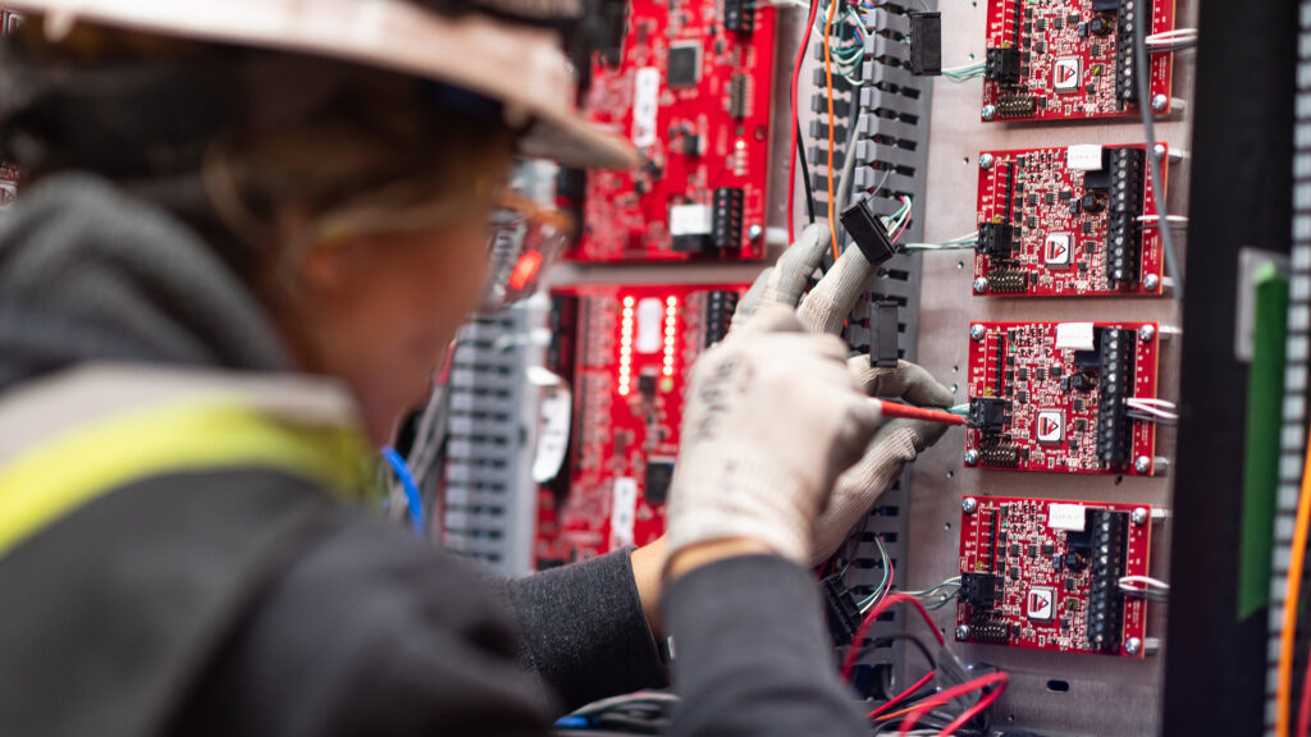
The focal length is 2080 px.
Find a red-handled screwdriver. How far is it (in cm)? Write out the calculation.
Pixel: (916, 412)
Opposite edges: (869, 401), (964, 421)
Size in the image = √((964 − 869)² + (421 − 401)²) = 97 px
Actual size ≈ 4.7 cm
Distance = focal length × actual size / size in the image = 2080 × 4.7 / 97 = 100.8 cm
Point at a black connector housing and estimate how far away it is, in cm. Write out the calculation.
Pixel: (1106, 578)
Opposite edges: (1104, 651), (1108, 509)
Size in the image = √((1108 − 1104)² + (651 − 509)²) = 142 px
Actual size ≈ 7.2 cm
Distance = focal length × actual size / size in the image = 2080 × 7.2 / 142 = 105.5 cm
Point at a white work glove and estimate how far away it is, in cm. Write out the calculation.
Pixel: (869, 379)
Opposite edges: (807, 229), (882, 491)
Size in the image = √((882 − 807)² + (491 − 229)²) = 273 px
Actual size ≈ 13.9 cm
Distance = focal length × actual size / size in the image = 2080 × 13.9 / 273 = 105.9 cm
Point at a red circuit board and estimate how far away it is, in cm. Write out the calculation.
Pixel: (624, 411)
Opposite edges: (580, 558), (666, 284)
Size in the image = √((666 − 580)² + (558 − 284)²) = 287 px
Actual size ≈ 17.2 cm
Distance = focal length × actual size / size in the image = 2080 × 17.2 / 287 = 124.7 cm
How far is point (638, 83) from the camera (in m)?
1.26
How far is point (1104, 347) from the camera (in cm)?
105.6
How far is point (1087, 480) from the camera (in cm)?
107.2
